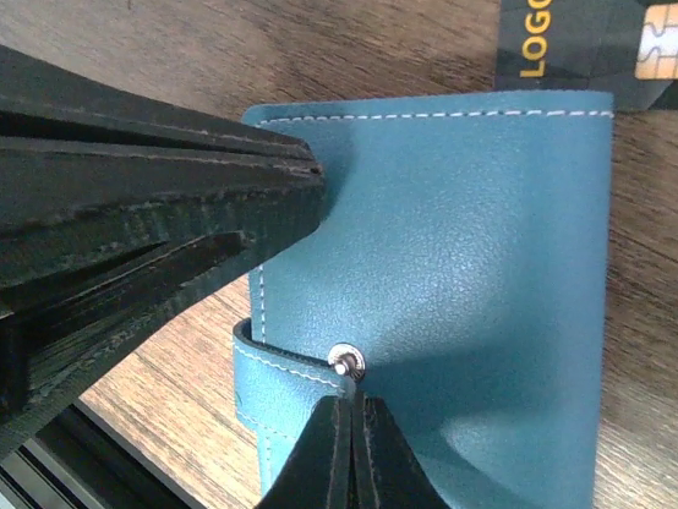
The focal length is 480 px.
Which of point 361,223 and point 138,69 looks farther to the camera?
point 138,69

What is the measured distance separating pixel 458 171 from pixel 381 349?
0.036m

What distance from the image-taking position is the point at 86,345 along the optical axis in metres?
0.083

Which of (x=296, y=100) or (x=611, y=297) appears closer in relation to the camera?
(x=611, y=297)

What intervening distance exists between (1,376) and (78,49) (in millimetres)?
100

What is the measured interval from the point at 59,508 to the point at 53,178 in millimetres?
226

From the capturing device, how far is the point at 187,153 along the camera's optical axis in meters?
0.070

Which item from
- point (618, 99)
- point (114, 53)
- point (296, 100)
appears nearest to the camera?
point (618, 99)

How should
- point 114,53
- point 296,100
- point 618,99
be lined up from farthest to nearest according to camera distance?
point 114,53 > point 296,100 > point 618,99

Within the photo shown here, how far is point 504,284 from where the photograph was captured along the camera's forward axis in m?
0.078

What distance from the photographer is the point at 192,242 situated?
8.7 cm

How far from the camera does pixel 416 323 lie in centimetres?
8.7

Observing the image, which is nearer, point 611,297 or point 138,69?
point 611,297

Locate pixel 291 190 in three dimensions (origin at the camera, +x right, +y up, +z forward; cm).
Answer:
(-0.8, 1.0, 7.8)

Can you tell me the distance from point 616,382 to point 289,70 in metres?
0.095

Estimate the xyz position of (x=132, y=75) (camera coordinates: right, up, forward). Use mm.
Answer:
(-56, 49, 130)

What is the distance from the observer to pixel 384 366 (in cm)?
9.2

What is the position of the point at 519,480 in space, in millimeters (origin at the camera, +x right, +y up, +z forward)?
(32, -40, 83)

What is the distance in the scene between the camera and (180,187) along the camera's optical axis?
65 mm

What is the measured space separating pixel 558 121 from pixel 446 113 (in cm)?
1.7

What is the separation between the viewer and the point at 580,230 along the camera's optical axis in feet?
0.241

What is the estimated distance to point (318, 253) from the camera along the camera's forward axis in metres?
0.095

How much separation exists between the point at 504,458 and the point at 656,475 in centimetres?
3.6
